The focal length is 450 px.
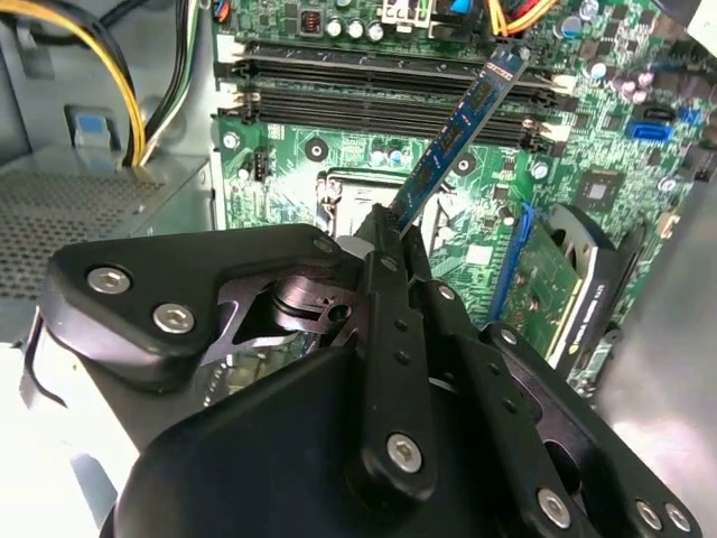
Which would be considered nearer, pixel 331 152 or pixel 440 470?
pixel 440 470

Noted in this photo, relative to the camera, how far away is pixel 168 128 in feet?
0.76

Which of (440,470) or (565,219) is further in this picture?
(565,219)

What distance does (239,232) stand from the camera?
103mm

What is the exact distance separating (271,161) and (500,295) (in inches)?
5.81

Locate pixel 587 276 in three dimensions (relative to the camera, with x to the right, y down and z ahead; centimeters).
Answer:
(9.2, 0.4, 17.6)

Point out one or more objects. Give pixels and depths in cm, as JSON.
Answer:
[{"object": "glossy green motherboard", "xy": [337, 157], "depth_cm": 22.8}]

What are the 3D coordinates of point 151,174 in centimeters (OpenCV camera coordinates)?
(-10.0, -4.5, 21.6)

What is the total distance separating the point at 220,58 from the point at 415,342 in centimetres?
17.4

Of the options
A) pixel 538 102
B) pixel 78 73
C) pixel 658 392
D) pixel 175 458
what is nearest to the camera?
pixel 175 458

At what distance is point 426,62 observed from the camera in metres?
0.19

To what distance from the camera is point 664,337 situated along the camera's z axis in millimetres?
243

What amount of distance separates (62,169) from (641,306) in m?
0.33

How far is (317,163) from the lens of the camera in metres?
0.23

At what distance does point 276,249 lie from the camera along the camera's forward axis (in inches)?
4.11

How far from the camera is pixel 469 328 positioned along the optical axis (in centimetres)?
11.6

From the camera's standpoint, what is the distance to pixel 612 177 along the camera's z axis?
22.5 cm

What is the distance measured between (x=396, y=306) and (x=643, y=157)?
0.619 ft
